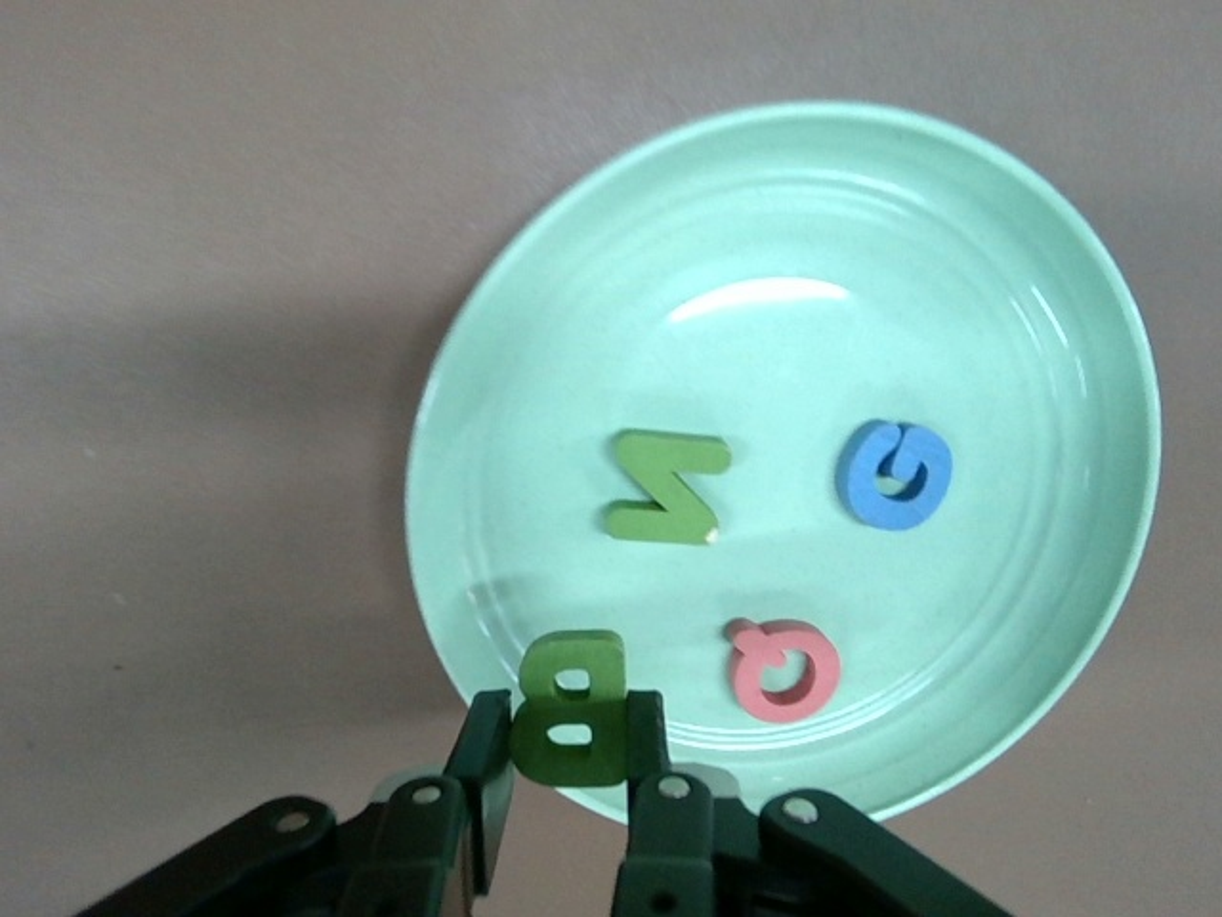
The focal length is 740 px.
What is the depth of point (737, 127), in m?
0.164
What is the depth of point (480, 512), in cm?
19.4
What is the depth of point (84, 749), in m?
0.211
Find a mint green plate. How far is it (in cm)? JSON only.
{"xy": [787, 276], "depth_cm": 19.4}
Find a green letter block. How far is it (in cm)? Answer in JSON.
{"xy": [676, 516], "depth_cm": 20.2}
